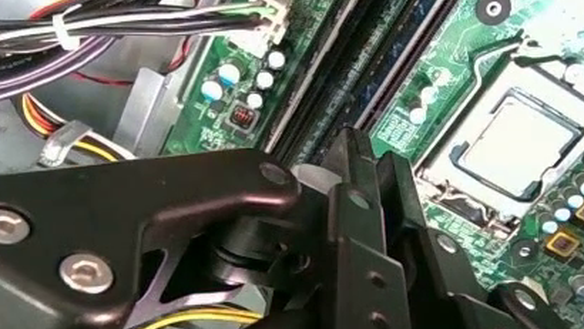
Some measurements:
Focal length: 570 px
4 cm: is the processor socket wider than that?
Yes
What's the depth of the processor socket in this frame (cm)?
21.3 cm
